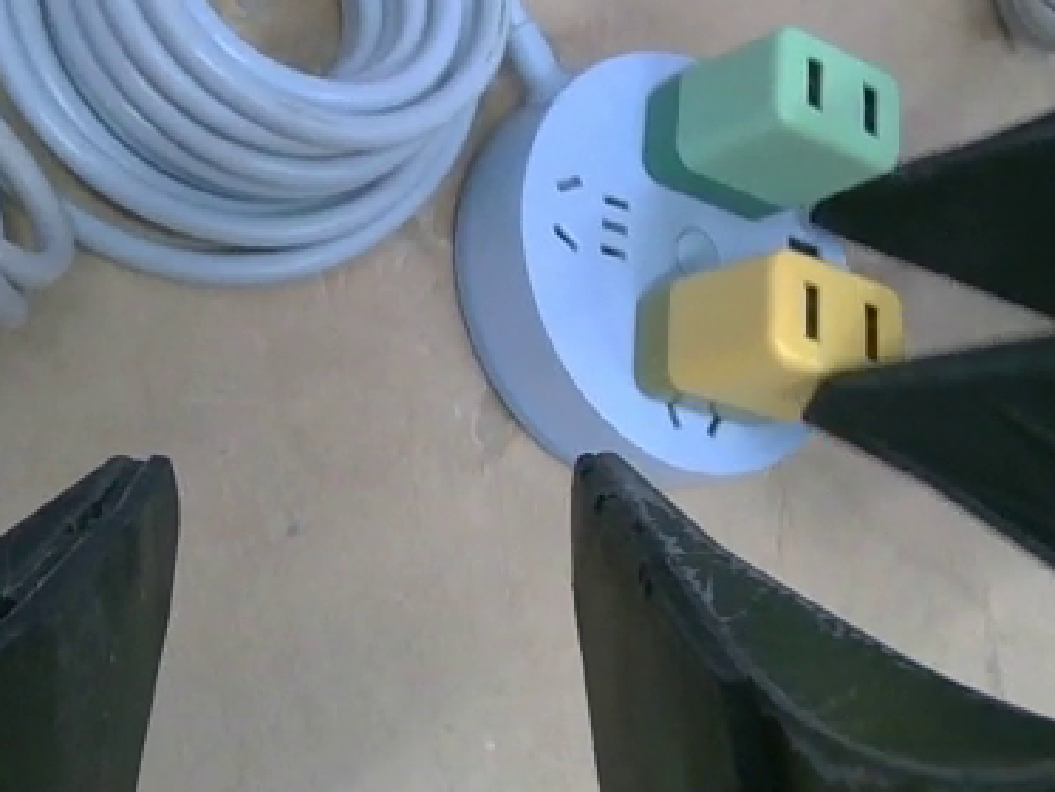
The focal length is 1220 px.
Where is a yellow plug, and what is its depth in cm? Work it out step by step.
Location: (762, 323)
Edge pixels: (640, 335), (903, 335)
Size in pixels = 903 - 640 = 263 px
Physical size ≈ 5.7 cm
Distance = focal length × physical size / size in pixels = 1220 × 5.7 / 263 = 26.4 cm
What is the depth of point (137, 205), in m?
0.246
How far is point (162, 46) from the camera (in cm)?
23.2
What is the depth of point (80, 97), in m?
0.242
